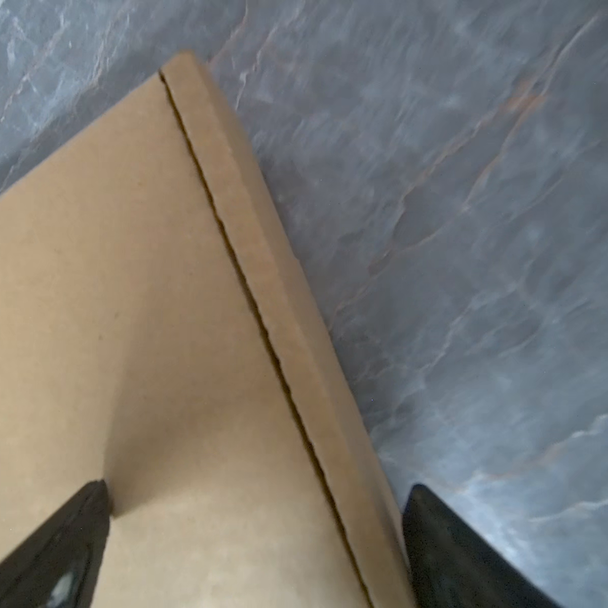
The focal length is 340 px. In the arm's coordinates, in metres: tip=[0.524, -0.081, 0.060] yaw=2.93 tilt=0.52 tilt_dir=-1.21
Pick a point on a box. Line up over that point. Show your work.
Box: pixel (102, 336)
Spot straight below the gripper: (251, 499)
Gap right in the picture ≈ -0.043 m
Gap up in the picture ≈ 0.041 m
Picture right, in the arm's axes = (cos(yaw), sin(yaw)) = (cos(2.93), sin(2.93)) = (-0.978, 0.210)
Picture up, in the arm's axes = (-sin(yaw), cos(yaw)) = (-0.210, -0.978)
Move = gap right * picture right + gap up * picture up = -0.043 * (-0.978, 0.210) + 0.041 * (-0.210, -0.978) = (0.033, -0.049) m
Goal = tip + move = (0.524, -0.081) + (0.033, -0.049) = (0.557, -0.130) m
Distance to move = sqrt(0.033^2 + (-0.049)^2) = 0.059 m
Lined up before the move (within 0.02 m)? 0.059 >= 0.02, so no
